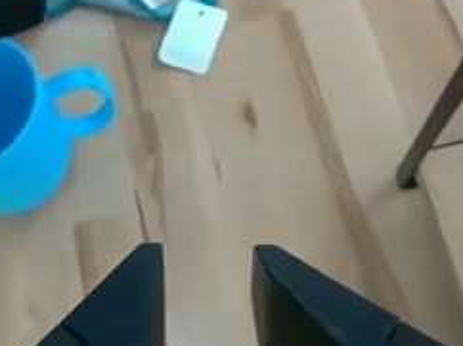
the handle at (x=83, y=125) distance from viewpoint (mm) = 392
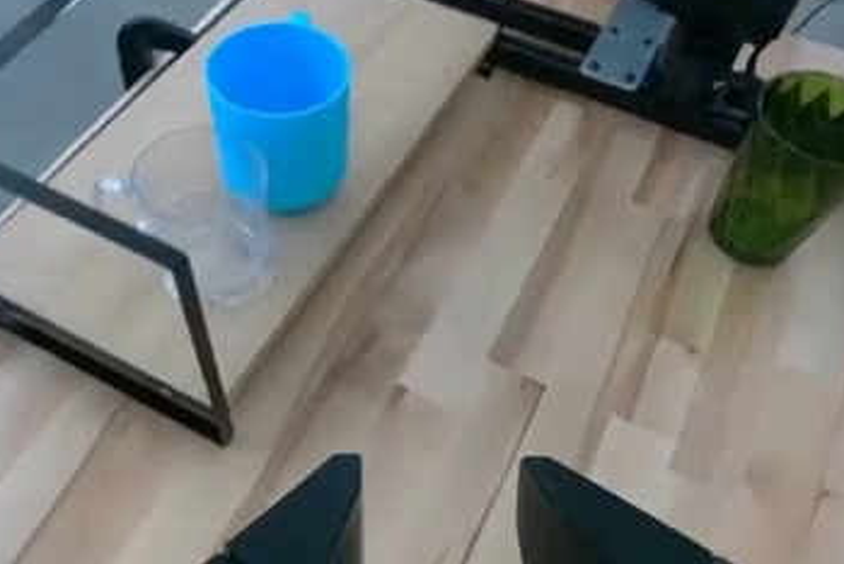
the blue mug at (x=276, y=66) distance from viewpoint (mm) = 551
